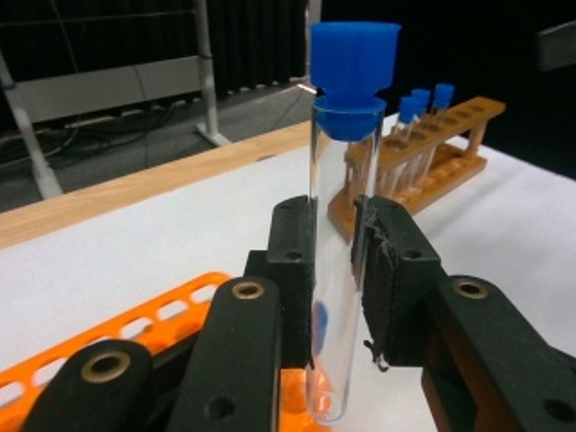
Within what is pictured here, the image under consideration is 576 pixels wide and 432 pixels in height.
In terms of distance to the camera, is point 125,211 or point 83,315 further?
point 125,211

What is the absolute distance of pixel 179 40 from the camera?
80.19 inches

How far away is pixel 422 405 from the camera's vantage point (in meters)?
0.24

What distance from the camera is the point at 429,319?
0.07 meters

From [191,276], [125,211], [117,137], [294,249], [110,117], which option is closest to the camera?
[294,249]

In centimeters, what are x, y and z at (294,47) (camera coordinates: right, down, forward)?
(4.3, -110.8, 257.0)

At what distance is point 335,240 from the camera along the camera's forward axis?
79 millimetres

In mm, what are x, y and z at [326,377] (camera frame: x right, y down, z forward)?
(9, 39, 93)

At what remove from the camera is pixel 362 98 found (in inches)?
2.60

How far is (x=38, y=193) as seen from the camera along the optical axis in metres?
1.55

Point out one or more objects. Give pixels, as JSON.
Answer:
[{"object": "upright clear tube", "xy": [337, 270]}]

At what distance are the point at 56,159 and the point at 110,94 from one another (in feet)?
1.34

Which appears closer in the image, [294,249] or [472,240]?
[294,249]

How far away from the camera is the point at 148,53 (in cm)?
195.0

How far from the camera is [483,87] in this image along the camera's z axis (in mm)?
1000

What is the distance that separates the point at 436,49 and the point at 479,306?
120.6cm

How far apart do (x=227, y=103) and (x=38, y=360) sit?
2.29 meters

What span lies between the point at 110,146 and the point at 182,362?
199.9 centimetres
